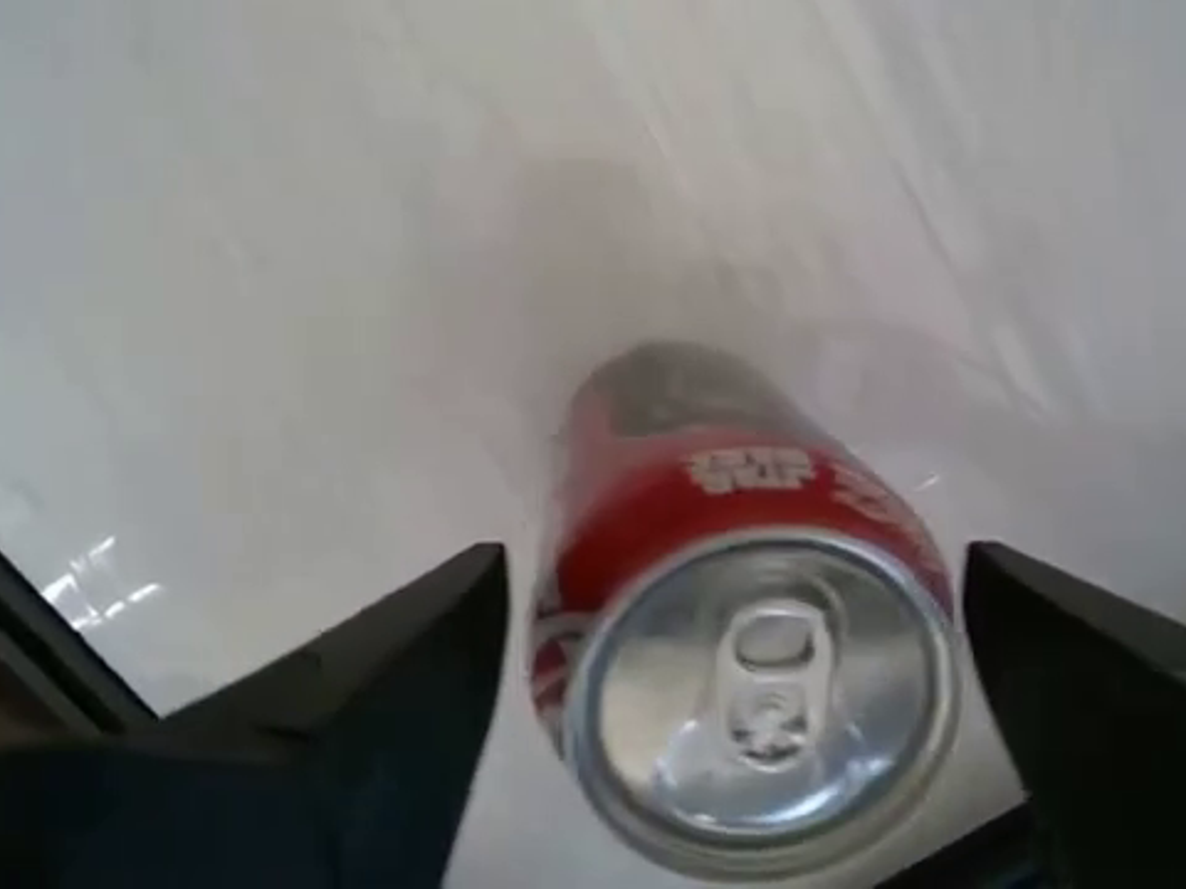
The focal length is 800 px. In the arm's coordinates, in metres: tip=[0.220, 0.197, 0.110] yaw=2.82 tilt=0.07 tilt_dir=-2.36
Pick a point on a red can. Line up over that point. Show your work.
Red can: at (737, 628)
Spot straight below the gripper: (750, 580)
Error right in the image ≈ -0.003 m
Error up in the image ≈ -0.001 m
Image right, in the arm's axes = (cos(yaw), sin(yaw)) = (cos(2.82), sin(2.82)) = (-0.949, 0.316)
Image up, in the arm's axes = (-sin(yaw), cos(yaw)) = (-0.316, -0.949)
Move = error right × image right + error up × image up = -0.003 × (-0.949, 0.316) + (-0.001) × (-0.316, -0.949) = (0.003, 0.000) m
New position = tip + move = (0.220, 0.197) + (0.003, 0.000) = (0.223, 0.197) m
Distance to move = √(0.003² + 0.000²) = 0.003 m
Lined up to begin with (within 0.02 m)? 0.003 < 0.02, so yes
